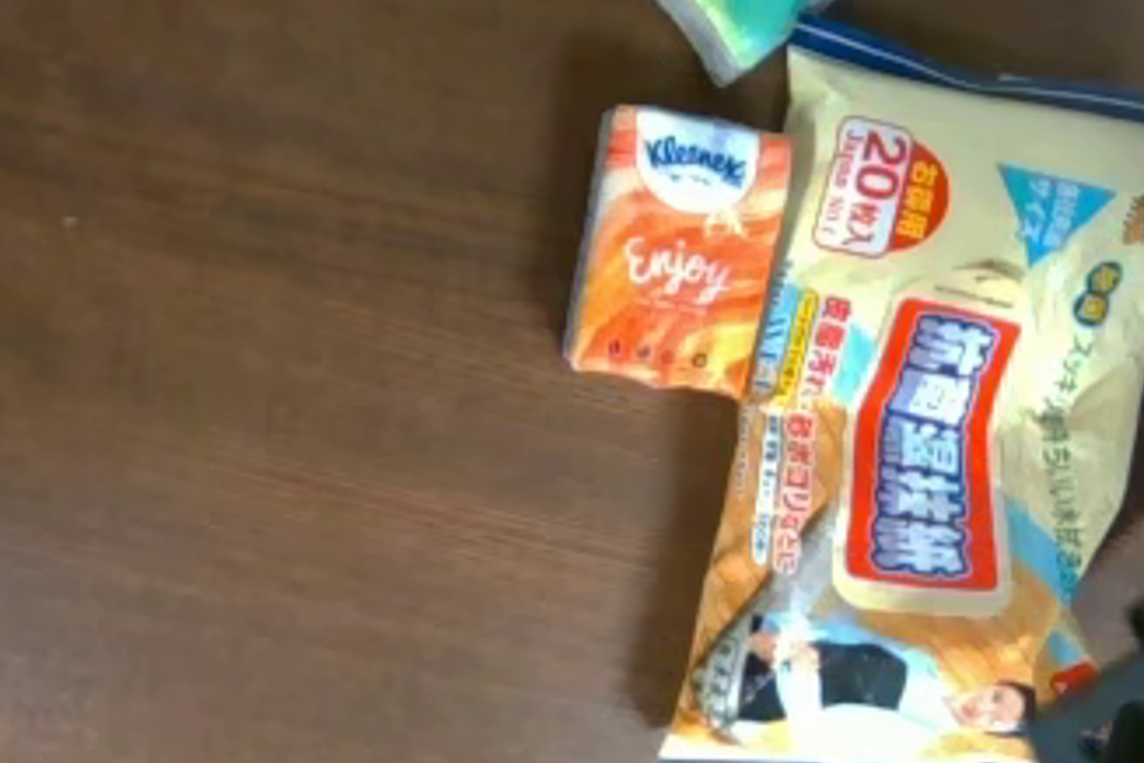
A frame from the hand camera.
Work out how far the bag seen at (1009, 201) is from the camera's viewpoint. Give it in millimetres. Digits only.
319

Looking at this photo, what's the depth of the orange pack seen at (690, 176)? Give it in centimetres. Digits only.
30.8

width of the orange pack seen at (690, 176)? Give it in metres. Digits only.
0.051

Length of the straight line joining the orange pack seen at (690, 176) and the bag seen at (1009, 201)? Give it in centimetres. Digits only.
9.2

